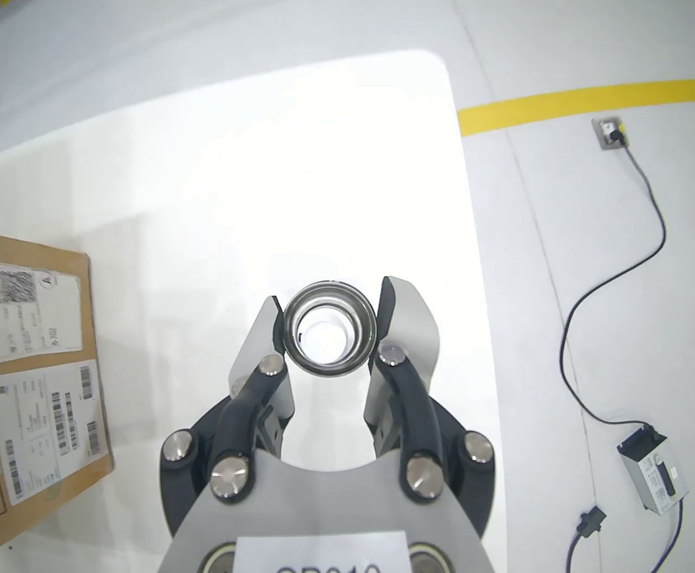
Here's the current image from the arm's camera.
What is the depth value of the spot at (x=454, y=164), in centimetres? 24.0 centimetres.
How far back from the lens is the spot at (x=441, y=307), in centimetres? 23.7 centimetres.
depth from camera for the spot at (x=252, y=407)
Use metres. 0.075 metres.
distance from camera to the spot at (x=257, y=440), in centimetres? 7.3 centimetres.
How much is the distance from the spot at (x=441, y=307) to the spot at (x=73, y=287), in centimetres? 33.7 centimetres.
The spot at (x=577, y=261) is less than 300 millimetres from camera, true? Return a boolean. False
